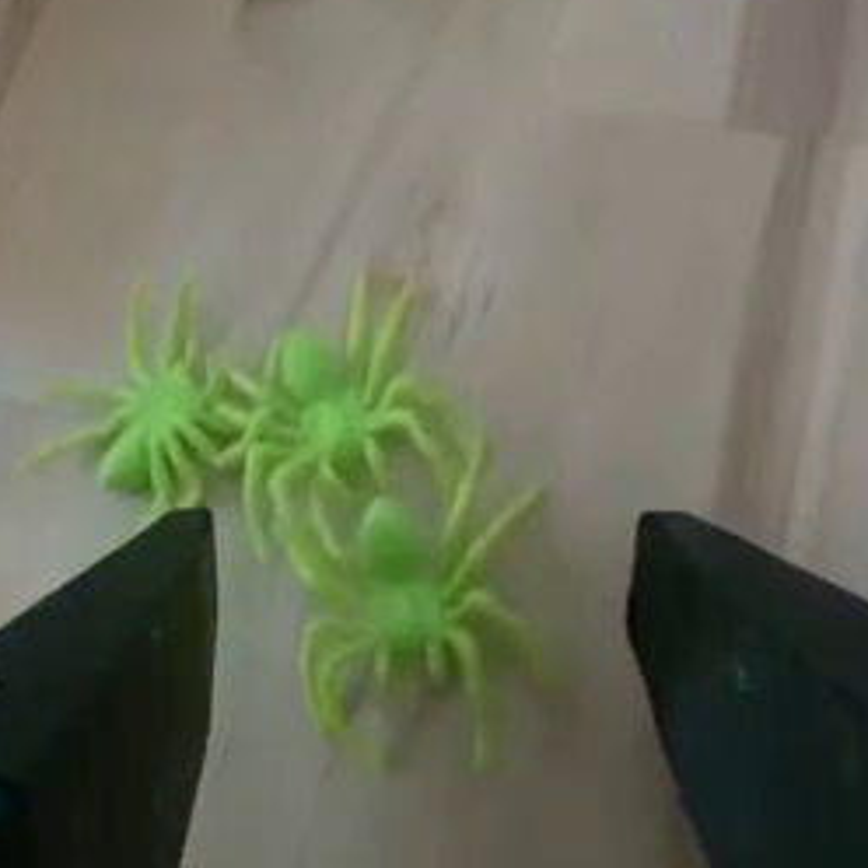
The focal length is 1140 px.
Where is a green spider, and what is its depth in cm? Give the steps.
Location: (337, 404)
Opposite edges: (233, 441), (411, 376)
Apparent size = √((411 − 233)² + (441 − 376)²) = 189 px
True size ≈ 2.0 cm
Depth = focal length × true size ÷ apparent size = 1140 × 2.0 ÷ 189 = 12.1 cm
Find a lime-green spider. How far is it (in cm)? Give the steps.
Location: (159, 428)
Opposite edges: (113, 488), (186, 280)
Apparent size = √((186 − 113)² + (488 − 280)²) = 220 px
True size ≈ 2.5 cm
Depth = focal length × true size ÷ apparent size = 1140 × 2.5 ÷ 220 = 13.0 cm
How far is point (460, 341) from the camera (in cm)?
11.6
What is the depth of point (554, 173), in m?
0.118
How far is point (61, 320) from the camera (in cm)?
13.4
